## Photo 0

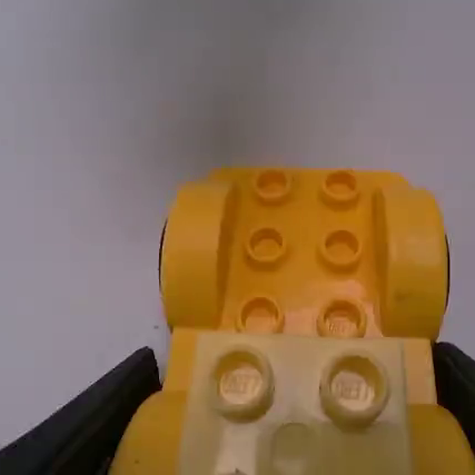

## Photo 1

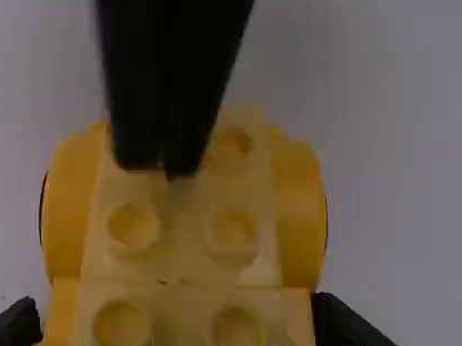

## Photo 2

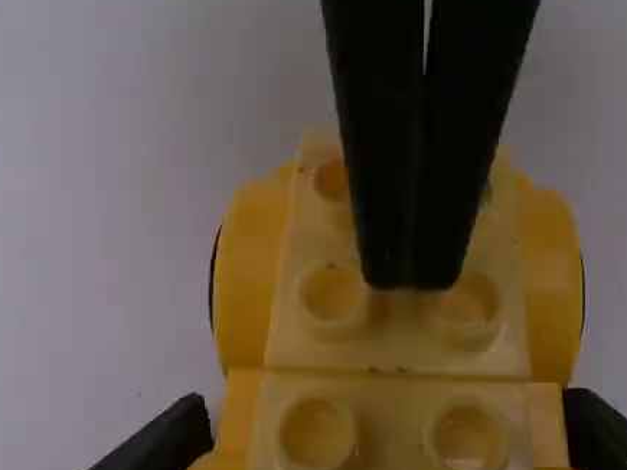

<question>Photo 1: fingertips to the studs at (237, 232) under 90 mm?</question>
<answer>Yes</answer>
